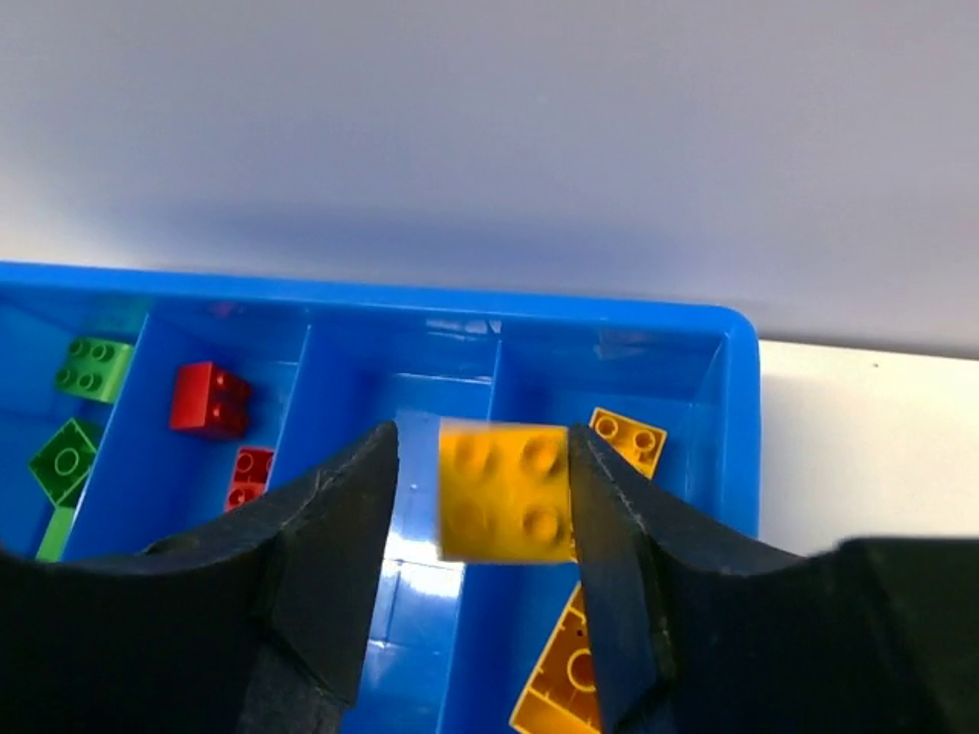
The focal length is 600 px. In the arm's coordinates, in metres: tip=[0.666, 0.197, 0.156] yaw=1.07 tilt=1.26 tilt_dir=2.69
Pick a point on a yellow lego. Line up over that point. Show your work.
Yellow lego: pixel (559, 702)
Going straight down, the gripper lands at: (479, 438)
Offset right in the image: about 0.008 m
Offset up in the image: about -0.070 m
Image right, in the arm's axes = (cos(yaw), sin(yaw)) = (cos(1.07), sin(1.07)) = (0.480, 0.877)
Image up, in the arm's axes = (-sin(yaw), cos(yaw)) = (-0.877, 0.480)
Move = offset right * image right + offset up * image up = 0.008 * (0.480, 0.877) + (-0.070) * (-0.877, 0.480) = (0.065, -0.027) m
Target = tip + move = (0.666, 0.197) + (0.065, -0.027) = (0.731, 0.170) m
Length of the move = sqrt(0.065^2 + (-0.027)^2) = 0.070 m
Lined up already (within 0.02 m)? 0.070 >= 0.02, so no
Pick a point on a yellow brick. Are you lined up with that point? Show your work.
Yellow brick: pixel (640, 442)
Going straight down, the gripper lands at: (479, 438)
Offset right in the image: about 0.043 m
Offset up in the image: about 0.025 m
Image right, in the arm's axes = (cos(yaw), sin(yaw)) = (cos(1.07), sin(1.07)) = (0.480, 0.877)
Image up, in the arm's axes = (-sin(yaw), cos(yaw)) = (-0.877, 0.480)
Move = offset right * image right + offset up * image up = 0.043 * (0.480, 0.877) + 0.025 * (-0.877, 0.480) = (-0.001, 0.050) m
Target = tip + move = (0.666, 0.197) + (-0.001, 0.050) = (0.665, 0.247) m
Length of the move = sqrt((-0.001)^2 + 0.050^2) = 0.050 m
Lined up (within 0.02 m)? 0.050 >= 0.02, so no
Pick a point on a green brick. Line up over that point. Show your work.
Green brick: pixel (97, 363)
Going straight down, the gripper lands at: (479, 438)
Offset right in the image: about -0.231 m
Offset up in the image: about 0.079 m
Image right, in the arm's axes = (cos(yaw), sin(yaw)) = (cos(1.07), sin(1.07)) = (0.480, 0.877)
Image up, in the arm's axes = (-sin(yaw), cos(yaw)) = (-0.877, 0.480)
Move = offset right * image right + offset up * image up = -0.231 * (0.480, 0.877) + 0.079 * (-0.877, 0.480) = (-0.180, -0.165) m
Target = tip + move = (0.666, 0.197) + (-0.180, -0.165) = (0.486, 0.032) m
Length of the move = sqrt((-0.180)^2 + (-0.165)^2) = 0.244 m
Lined up already (within 0.02 m)? 0.244 >= 0.02, so no
